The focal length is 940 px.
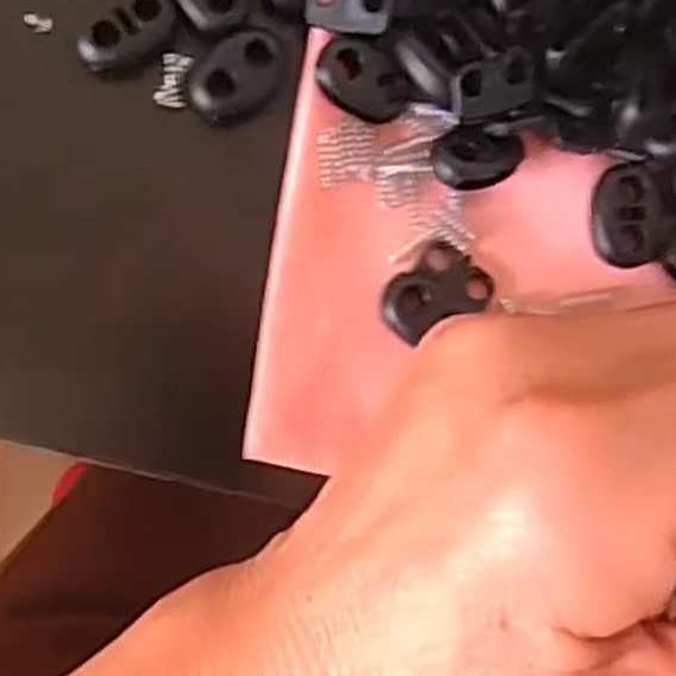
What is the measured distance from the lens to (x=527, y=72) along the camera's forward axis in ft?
0.65

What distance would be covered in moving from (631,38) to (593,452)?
11.5cm

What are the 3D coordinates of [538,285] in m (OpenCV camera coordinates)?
(0.043, -0.011, 0.209)

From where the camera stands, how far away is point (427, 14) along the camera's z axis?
200 millimetres

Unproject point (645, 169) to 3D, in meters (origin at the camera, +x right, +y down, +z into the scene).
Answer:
(0.064, -0.035, 0.207)

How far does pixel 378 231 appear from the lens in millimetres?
205

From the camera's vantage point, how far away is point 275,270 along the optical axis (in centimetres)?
19.8

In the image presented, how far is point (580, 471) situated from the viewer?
0.12 metres

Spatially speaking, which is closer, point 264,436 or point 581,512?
point 581,512

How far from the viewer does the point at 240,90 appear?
0.20 metres

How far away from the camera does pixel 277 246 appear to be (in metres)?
0.20

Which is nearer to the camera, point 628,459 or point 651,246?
point 628,459

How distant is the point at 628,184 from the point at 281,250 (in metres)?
0.07

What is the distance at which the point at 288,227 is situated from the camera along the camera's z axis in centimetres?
19.9

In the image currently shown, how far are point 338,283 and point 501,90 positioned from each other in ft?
0.17

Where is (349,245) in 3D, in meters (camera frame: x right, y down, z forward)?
(0.002, -0.020, 0.204)

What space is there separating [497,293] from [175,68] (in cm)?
8.4

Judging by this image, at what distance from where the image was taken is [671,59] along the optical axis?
0.20 m

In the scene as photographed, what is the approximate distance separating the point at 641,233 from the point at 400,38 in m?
0.07

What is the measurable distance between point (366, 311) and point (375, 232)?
18 millimetres
